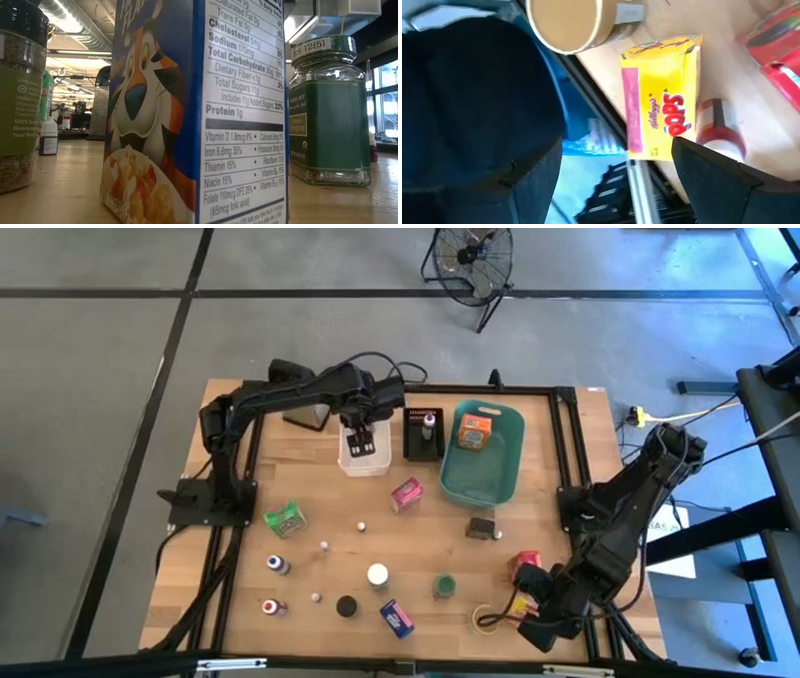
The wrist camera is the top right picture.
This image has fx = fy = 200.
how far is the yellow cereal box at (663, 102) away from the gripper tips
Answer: About 6.0 centimeters.
